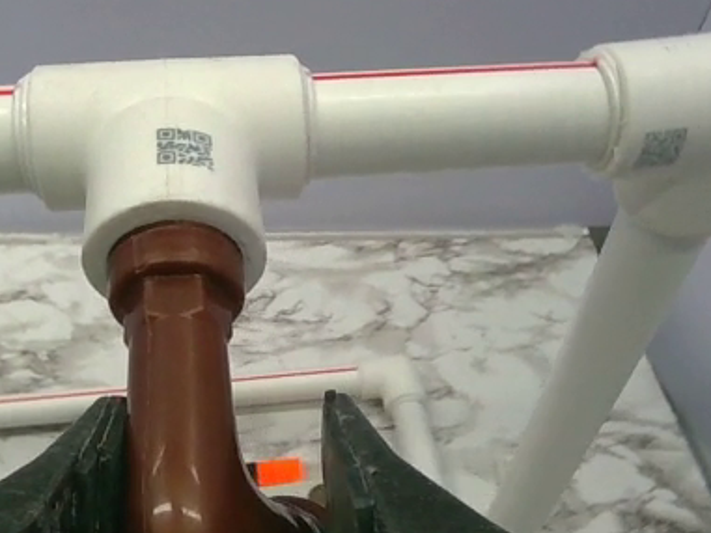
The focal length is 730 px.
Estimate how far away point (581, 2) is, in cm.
57.0
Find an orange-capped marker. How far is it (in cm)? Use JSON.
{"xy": [280, 472], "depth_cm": 52.0}
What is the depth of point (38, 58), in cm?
60.3
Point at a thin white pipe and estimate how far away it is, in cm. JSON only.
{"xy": [642, 269], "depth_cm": 20.9}
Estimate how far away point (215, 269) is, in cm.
13.1
